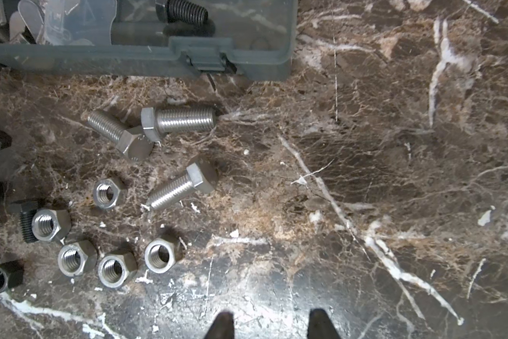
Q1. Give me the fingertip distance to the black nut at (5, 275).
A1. 24.5 centimeters

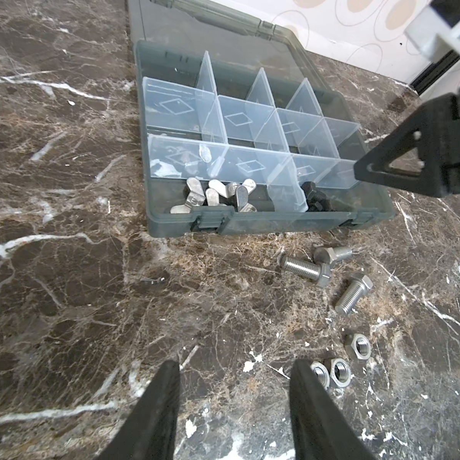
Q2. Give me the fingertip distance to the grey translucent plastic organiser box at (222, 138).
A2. 20.7 centimeters

